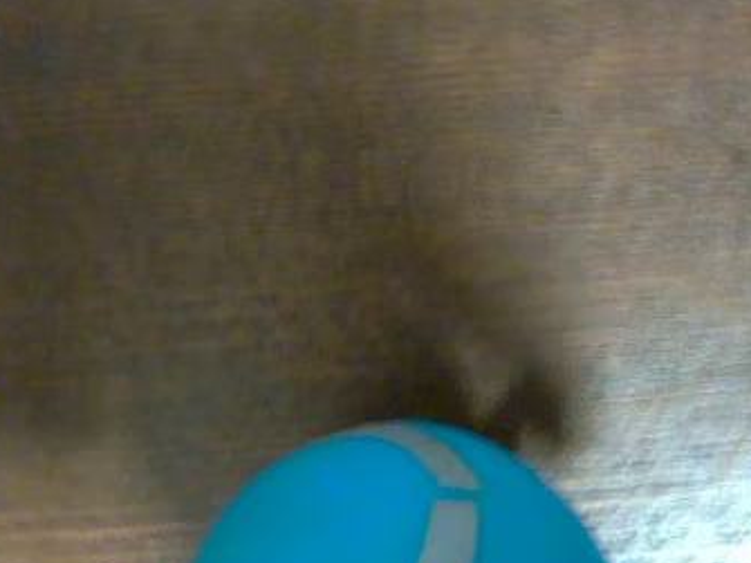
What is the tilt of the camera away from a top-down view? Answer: about 5°
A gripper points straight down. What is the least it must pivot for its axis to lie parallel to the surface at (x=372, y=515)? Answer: about 38°
